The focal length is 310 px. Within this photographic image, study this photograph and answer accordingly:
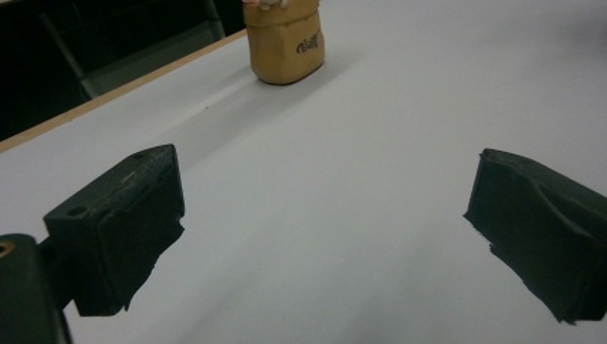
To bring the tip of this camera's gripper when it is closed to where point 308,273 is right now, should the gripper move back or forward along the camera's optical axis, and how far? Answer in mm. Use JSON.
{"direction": "forward", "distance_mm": 47}

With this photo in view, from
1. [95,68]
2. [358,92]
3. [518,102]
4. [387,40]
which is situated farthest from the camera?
[95,68]

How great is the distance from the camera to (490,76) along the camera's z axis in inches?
10.79

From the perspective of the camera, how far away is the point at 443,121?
0.237 m

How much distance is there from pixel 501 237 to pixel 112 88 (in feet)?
6.062

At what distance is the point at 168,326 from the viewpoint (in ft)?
0.490

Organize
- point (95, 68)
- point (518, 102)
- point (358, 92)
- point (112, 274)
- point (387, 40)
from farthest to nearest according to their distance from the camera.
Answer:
point (95, 68)
point (387, 40)
point (358, 92)
point (518, 102)
point (112, 274)

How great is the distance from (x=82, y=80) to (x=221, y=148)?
1538 millimetres

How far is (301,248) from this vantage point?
0.562ft

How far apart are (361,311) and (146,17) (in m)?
1.877

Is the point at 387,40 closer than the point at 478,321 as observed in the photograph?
No

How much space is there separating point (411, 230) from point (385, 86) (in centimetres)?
16.7

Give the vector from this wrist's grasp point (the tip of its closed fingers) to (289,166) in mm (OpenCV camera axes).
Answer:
(-20, -6, 114)

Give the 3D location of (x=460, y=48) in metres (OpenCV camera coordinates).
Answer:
(0.166, -0.131, 0.326)

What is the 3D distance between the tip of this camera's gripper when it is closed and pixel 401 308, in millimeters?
73

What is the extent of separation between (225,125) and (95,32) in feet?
5.240

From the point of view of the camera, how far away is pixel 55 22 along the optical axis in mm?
1285

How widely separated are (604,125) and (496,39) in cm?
16.7

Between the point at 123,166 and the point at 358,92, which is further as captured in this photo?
the point at 358,92

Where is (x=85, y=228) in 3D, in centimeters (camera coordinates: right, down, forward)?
(-4.2, 1.1, 6.0)

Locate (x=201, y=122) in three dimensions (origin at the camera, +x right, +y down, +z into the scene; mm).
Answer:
(-99, -48, 300)

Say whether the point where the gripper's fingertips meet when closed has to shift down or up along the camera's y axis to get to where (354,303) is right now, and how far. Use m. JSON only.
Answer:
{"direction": "down", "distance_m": 0.058}

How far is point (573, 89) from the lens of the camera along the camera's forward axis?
239mm

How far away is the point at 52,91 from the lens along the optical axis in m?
1.352

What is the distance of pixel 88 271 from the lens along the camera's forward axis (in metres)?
0.063

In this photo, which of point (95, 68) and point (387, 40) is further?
point (95, 68)

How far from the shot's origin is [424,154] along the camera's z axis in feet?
0.696
